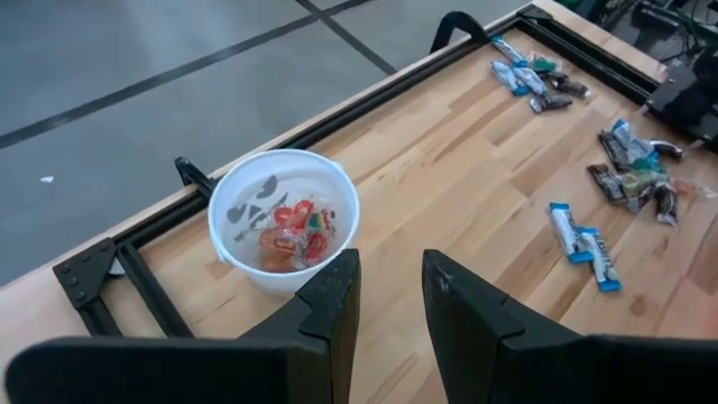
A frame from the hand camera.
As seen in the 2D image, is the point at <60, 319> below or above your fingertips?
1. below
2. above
1. below
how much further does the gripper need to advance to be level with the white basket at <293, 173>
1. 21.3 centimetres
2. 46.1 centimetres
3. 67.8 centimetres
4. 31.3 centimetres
4. 31.3 centimetres
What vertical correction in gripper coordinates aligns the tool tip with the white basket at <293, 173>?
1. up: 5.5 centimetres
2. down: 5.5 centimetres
2. down: 5.5 centimetres
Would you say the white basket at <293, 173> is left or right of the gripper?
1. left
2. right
1. left
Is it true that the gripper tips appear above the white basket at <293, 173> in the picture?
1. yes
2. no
2. no
